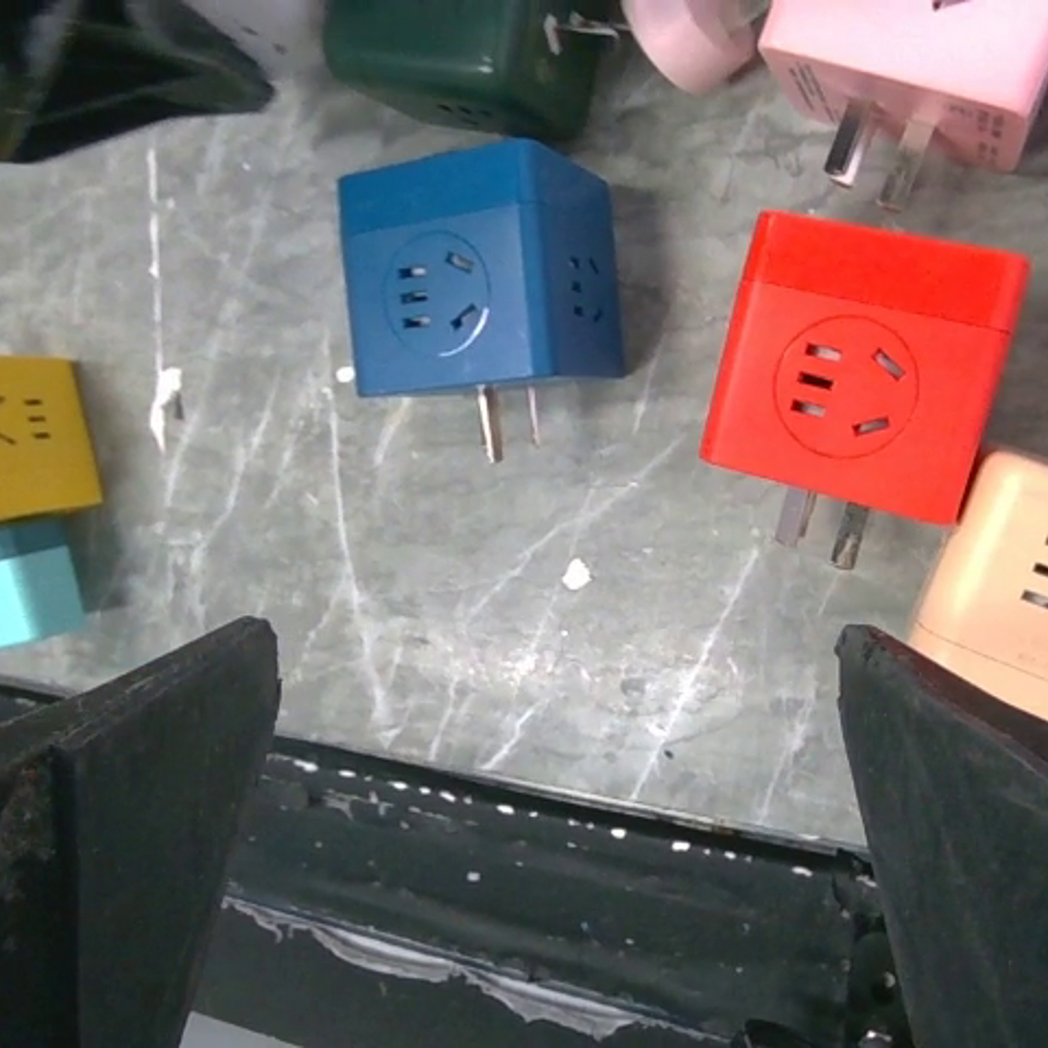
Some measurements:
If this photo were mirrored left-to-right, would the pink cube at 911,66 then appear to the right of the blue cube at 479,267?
No.
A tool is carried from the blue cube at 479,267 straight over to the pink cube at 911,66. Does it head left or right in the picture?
Right.
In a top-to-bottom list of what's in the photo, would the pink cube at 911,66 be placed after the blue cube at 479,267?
No.
